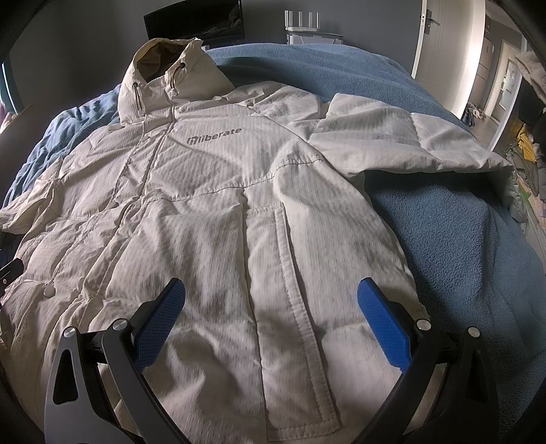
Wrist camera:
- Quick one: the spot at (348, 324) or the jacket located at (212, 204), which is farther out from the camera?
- My answer is the jacket located at (212, 204).
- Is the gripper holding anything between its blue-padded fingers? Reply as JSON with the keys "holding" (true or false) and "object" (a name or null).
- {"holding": false, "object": null}
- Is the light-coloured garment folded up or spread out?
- It is spread out, with its sleeves out to the sides.
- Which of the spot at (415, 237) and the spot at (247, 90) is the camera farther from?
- It's the spot at (247, 90).
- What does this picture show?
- A light-coloured hooded garment is spread out on a blue fabric surface in a room, with a gripper with black fingers and blue pads in the foreground.
